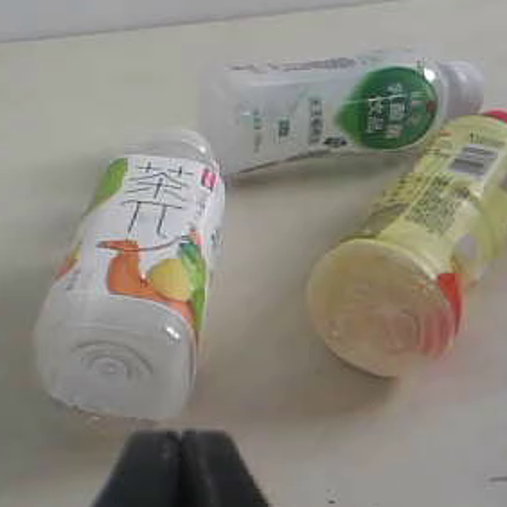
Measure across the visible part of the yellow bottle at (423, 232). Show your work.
Real size ≈ 5.8 cm
Edge pixels: (383, 194), (476, 282)
Size in the image = sqrt((476 - 383)^2 + (282 - 194)^2) = 128 px
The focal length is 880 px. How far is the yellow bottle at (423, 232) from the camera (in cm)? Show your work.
Distance = focal length * real size / size in the image = 880 * 5.8 / 128 = 39.9 cm
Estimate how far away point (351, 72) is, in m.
0.515
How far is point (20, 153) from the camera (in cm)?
54.0
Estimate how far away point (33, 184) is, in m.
0.512
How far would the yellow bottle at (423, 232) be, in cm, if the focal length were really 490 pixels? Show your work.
Distance = focal length * real size / size in the image = 490 * 5.8 / 128 = 22.2 cm
